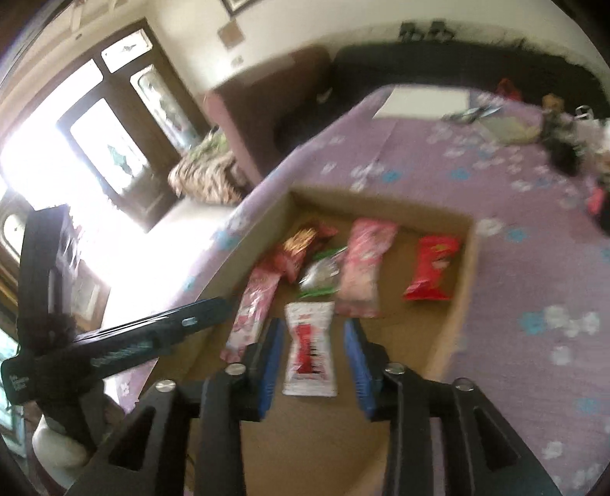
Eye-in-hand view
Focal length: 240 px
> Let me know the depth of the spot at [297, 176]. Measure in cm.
Around 33.3 cm.
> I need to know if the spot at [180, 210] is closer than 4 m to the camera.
Yes.
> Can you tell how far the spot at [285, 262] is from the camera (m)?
Around 0.218 m.
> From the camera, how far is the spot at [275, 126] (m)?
Around 1.234 m.
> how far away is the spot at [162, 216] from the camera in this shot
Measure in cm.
Around 255.8 cm.
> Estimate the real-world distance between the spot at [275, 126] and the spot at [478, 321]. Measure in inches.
Around 53.6 in.
